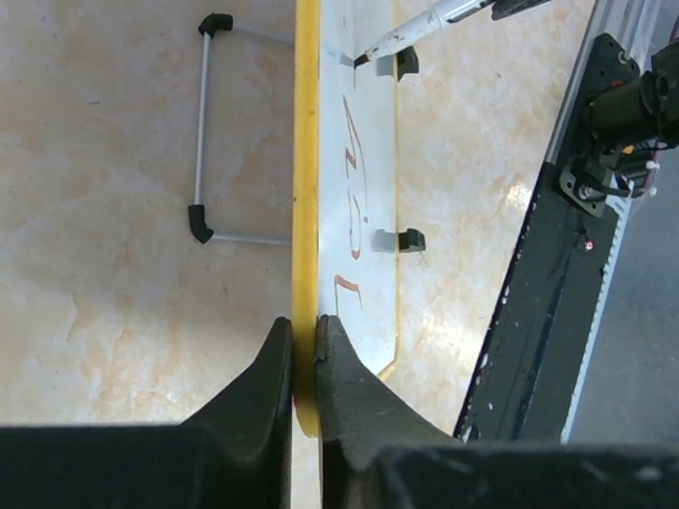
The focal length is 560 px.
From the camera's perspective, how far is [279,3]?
1.347 ft

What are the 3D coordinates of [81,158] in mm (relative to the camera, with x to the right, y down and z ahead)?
(-157, -58, 328)

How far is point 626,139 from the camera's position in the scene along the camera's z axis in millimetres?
553

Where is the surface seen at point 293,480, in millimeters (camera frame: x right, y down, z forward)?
(-32, 158, 385)

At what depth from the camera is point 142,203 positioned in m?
0.35

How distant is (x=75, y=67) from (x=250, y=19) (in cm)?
12.9

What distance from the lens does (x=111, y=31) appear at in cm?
34.4

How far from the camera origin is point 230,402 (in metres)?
0.09

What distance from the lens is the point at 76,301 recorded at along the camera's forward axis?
1.052ft

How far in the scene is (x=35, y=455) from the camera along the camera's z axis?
0.110 ft

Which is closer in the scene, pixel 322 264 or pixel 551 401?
pixel 322 264

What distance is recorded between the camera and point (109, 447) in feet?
0.11

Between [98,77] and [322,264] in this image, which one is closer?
[322,264]

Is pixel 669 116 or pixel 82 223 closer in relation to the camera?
pixel 82 223

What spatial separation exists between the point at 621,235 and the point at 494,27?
0.842ft

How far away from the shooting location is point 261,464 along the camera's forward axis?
5.9 centimetres

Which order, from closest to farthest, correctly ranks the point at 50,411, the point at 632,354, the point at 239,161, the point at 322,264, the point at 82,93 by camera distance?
the point at 322,264 < the point at 50,411 < the point at 82,93 < the point at 239,161 < the point at 632,354

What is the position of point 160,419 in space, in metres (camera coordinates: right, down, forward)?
(-0.113, 0.104, 0.341)

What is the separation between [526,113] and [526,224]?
10.8 centimetres

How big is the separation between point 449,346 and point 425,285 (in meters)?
0.06

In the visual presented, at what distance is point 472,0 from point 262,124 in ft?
0.70

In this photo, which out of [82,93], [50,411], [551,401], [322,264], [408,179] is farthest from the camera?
[551,401]

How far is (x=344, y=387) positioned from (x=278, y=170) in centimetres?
31.7
